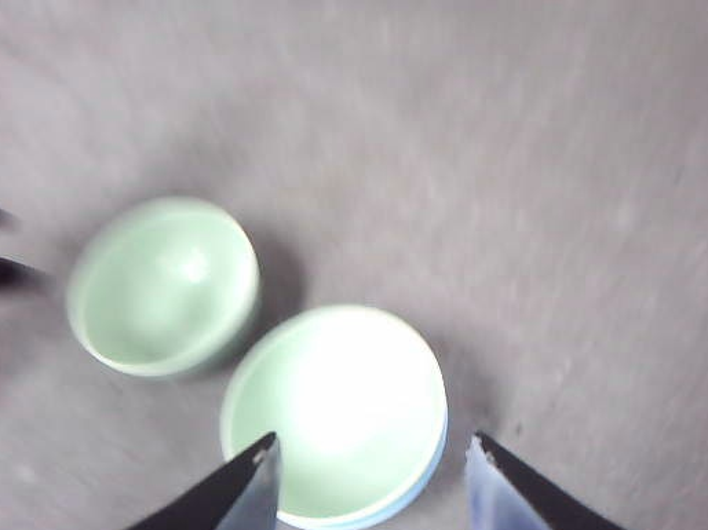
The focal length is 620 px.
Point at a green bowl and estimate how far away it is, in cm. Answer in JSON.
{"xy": [164, 282], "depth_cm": 48.9}
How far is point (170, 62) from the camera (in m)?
0.63
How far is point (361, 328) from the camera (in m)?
0.40
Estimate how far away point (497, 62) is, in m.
0.56
